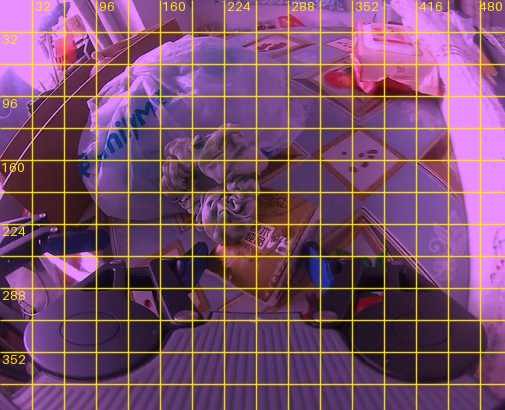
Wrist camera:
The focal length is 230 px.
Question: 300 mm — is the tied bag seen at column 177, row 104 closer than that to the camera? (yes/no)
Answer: Yes

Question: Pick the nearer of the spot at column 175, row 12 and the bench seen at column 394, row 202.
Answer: bench seen at column 394, row 202

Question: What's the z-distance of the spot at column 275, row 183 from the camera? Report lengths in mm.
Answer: 205

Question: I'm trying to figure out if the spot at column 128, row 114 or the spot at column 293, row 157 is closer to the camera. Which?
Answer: spot at column 128, row 114

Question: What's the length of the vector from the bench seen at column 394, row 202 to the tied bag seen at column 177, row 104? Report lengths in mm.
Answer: 188

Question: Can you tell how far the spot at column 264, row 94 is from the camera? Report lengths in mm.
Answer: 189

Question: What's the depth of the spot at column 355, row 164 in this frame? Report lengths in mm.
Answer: 197

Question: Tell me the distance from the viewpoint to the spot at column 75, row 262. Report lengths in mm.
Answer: 205

